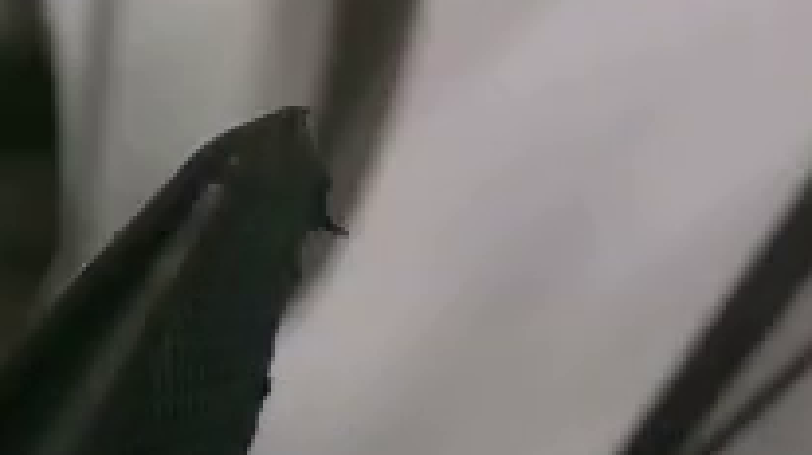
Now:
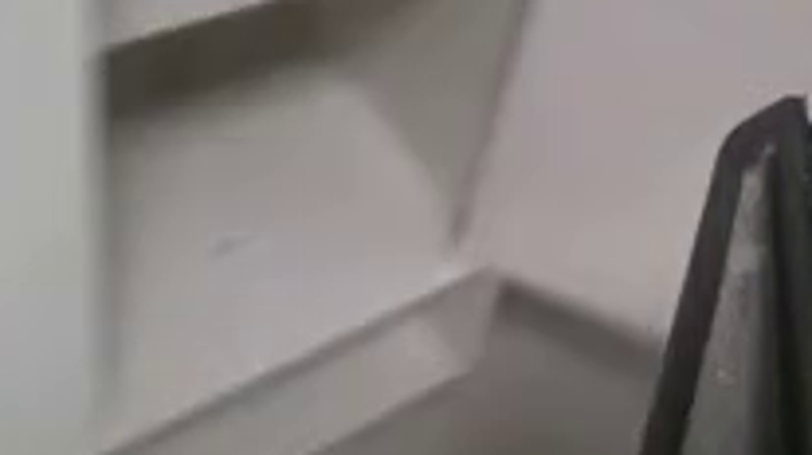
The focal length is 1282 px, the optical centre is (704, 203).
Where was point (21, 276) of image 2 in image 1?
out of view
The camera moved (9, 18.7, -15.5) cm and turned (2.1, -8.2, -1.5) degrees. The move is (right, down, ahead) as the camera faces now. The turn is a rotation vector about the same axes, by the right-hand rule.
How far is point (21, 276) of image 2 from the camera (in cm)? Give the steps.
In image 1: out of view, so can't triangulate
Depth ≈ 32.4 cm
